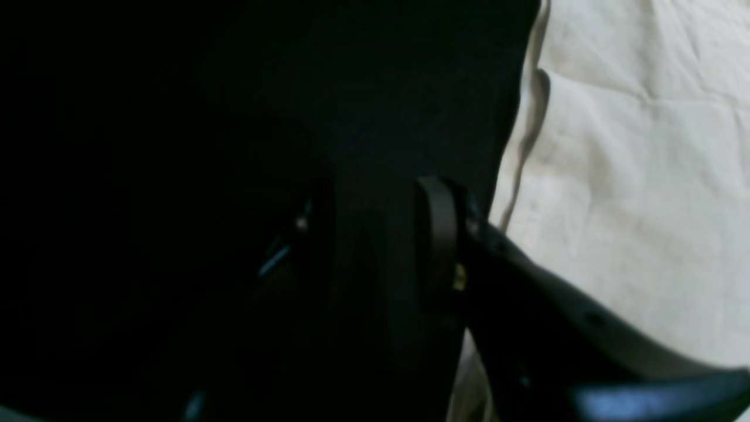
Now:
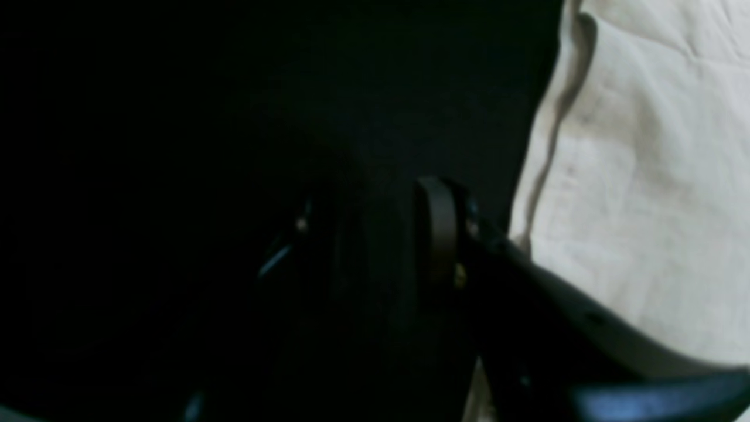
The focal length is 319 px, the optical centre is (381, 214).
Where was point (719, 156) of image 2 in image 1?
[670, 190]
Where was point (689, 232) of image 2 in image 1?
[645, 260]
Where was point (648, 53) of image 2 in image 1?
[601, 100]
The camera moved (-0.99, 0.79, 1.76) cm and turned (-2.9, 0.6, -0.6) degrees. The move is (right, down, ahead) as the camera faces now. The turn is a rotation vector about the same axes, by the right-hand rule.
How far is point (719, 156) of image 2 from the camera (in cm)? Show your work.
Same point in image 1: (670, 190)
Lens distortion: too large to triangulate
Depth by eye ≈ 14.5 cm
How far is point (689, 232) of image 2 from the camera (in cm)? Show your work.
Same point in image 1: (645, 260)
Lens distortion: small
With the camera's turn undone = (645, 260) rotated by (2.9, -0.6, 0.6) degrees = (637, 246)
Shift in x = 637 - 689 = -52 px
Pixels from centre = 637 - 381 = 256 px
Depth = (focal length · move right - pixels from centre · move ahead) / shift = (319 · (-0.99) - 256 · 1.76) / (-52) = (-315.81 - 450.56) / (-52) = -766.37 / (-52) = 14.7 cm
